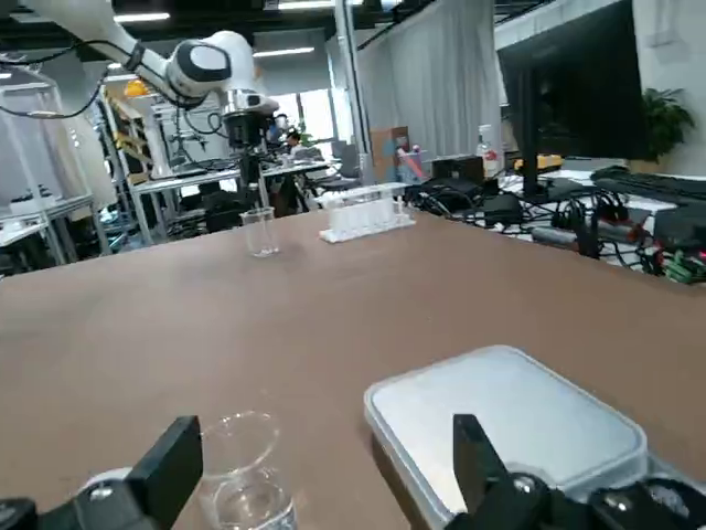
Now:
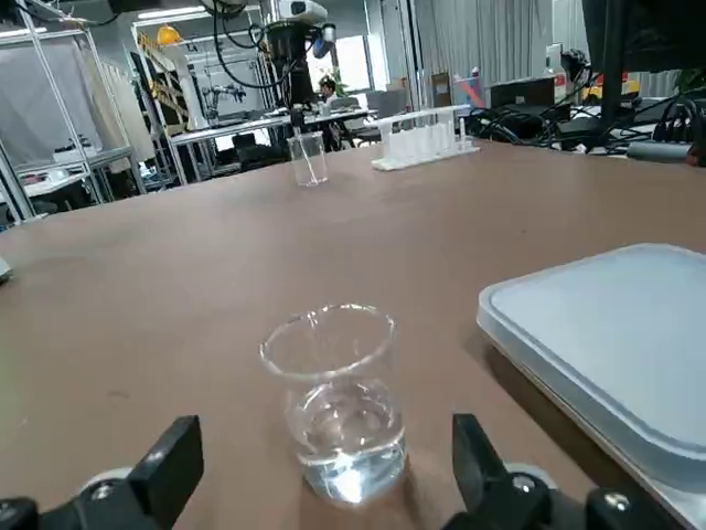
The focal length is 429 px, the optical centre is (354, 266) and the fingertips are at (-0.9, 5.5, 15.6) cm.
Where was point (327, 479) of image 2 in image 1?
out of view
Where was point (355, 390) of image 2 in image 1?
[259, 476]
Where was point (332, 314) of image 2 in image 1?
[240, 421]
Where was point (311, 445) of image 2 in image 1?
[223, 524]
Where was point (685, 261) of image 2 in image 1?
[519, 365]
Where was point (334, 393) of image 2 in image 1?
[244, 480]
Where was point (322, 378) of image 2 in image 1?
[226, 477]
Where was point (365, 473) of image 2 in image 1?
out of view
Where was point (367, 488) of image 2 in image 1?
out of view
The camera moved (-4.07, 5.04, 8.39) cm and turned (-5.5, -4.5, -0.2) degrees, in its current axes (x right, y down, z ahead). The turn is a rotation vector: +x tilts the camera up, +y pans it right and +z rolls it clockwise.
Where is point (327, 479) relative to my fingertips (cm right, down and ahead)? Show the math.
In image 1: out of view, so can't triangulate
Depth: about 18.3 cm
Right of the camera = (x - centre x) * depth / focal length = (327 - 354) * 18.3 / 429 = -1.2 cm
Down from the camera = (y - centre y) * depth / focal length = (479 - 266) * 18.3 / 429 = 9.1 cm
Offset = (right, down, depth) - fingertips = (-1.2, 9.1, 18.3) - (-0.9, 5.5, 15.6) = (-0.3, 3.6, 2.7) cm
If I closed now, would that point be between the fingertips? no
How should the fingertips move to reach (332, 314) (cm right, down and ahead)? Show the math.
In image 1: (240, 421)
Lens distortion: small
Corrected for the turn = (240, 421) rotated by (5.5, 4.5, 0.2) degrees = (278, 373)
Shift in y = 373 - 314 = 59 px
Pixels from centre = 373 - 266 = 107 px
Depth = (focal length * move down - pixels from centre * move ahead) / shift = (429 * 5.04 - 107 * 8.39) / 59 = (2162.16 - 897.73) / 59 = 1264.43 / 59 = 21.4 cm
Right of the camera = (x - centre x) * depth / focal length = (332 - 354) * 21.4 / 429 = -1.1 cm
Down from the camera = (y - centre y) * depth / focal length = (314 - 266) * 21.4 / 429 = 2.4 cm
Offset = (right, down, depth) - fingertips = (-1.1, 2.4, 21.4) - (-0.9, 5.5, 15.6) = (-0.2, -3.1, 5.8) cm
If I closed now, would that point be between the fingertips? no
